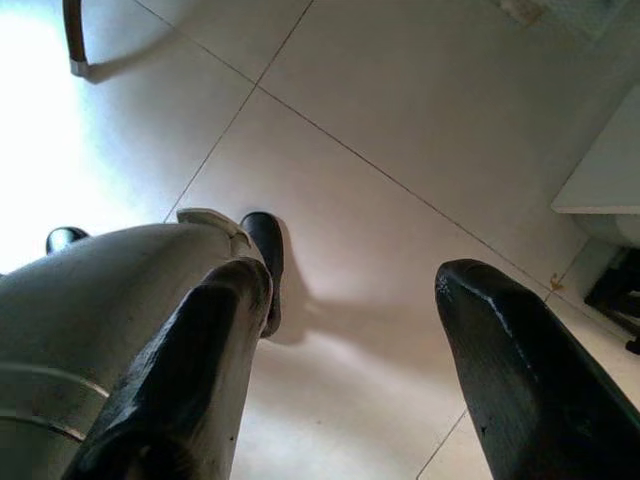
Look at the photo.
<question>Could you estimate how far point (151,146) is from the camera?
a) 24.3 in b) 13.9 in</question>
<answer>a</answer>
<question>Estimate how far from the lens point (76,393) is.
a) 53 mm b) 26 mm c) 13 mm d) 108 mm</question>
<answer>d</answer>
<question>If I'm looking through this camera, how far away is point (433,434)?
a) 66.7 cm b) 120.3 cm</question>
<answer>a</answer>
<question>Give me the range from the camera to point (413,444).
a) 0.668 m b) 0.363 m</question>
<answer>a</answer>
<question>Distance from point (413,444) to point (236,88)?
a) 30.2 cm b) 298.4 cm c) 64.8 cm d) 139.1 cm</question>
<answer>c</answer>
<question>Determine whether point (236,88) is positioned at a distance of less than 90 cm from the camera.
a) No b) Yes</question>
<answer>b</answer>
